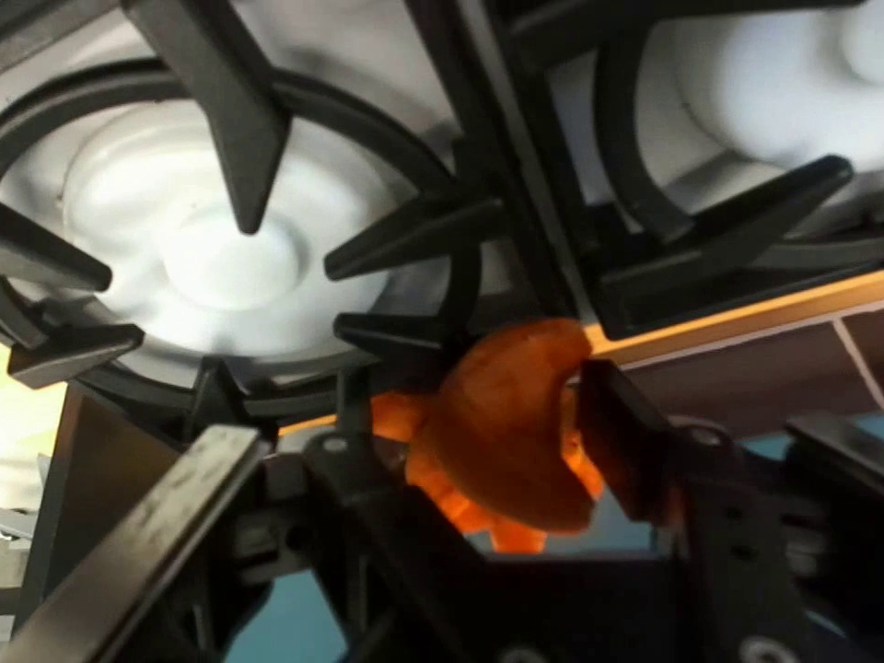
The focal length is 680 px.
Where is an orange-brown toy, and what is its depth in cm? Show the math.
Location: (498, 463)
Edges: (464, 356), (559, 532)
Span in pixels = √((559 − 464)² + (532 − 356)²) = 200 px
Actual span ≈ 4.5 cm
Depth = focal length × actual span / span in pixels = 680 × 4.5 / 200 = 15.3 cm
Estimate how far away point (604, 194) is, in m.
0.141
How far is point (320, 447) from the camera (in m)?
0.124
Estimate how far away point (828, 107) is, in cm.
12.0
